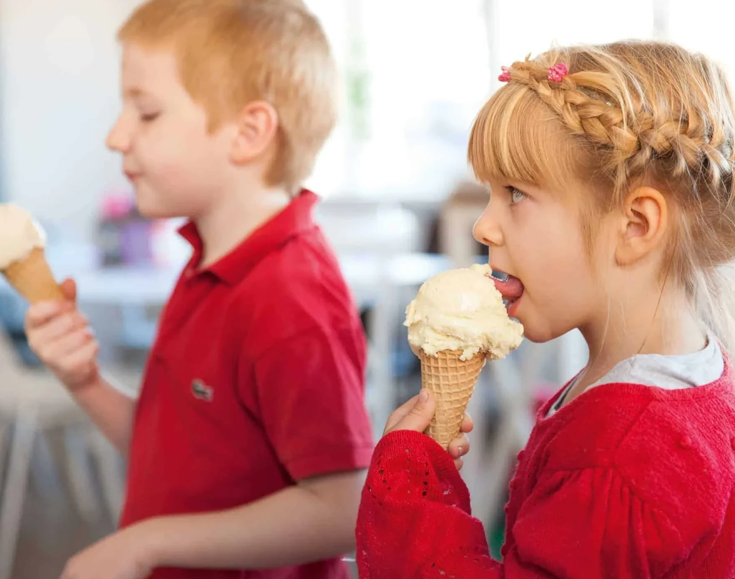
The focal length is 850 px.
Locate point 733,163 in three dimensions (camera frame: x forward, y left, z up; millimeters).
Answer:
(763, -329, 114)

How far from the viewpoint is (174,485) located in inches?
40.3

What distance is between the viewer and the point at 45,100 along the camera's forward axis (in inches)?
180

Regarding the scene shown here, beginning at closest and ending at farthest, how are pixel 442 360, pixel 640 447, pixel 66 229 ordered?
pixel 640 447, pixel 442 360, pixel 66 229

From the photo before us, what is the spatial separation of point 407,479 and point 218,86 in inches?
23.4

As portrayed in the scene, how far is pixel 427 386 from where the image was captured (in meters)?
0.80

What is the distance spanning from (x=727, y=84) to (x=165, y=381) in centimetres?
73

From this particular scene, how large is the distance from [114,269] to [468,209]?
4.40 feet

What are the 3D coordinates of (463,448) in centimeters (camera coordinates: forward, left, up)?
(80, -9, -15)

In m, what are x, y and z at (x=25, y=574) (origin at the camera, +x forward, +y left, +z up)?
(2.58, 1.04, -0.87)

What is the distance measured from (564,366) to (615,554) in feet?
6.67

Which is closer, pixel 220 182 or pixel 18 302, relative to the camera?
pixel 220 182

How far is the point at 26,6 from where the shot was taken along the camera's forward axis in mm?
4529

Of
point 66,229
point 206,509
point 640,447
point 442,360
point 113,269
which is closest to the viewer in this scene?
point 640,447

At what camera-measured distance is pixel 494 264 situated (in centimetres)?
81

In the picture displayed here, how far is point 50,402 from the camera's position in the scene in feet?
8.77

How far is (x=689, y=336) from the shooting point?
794mm

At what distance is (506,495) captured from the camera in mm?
2740

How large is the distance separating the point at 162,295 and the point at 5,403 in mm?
601

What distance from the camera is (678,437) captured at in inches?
26.6

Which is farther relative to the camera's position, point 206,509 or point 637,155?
point 206,509

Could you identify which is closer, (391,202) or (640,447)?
(640,447)

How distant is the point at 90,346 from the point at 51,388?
5.41 feet
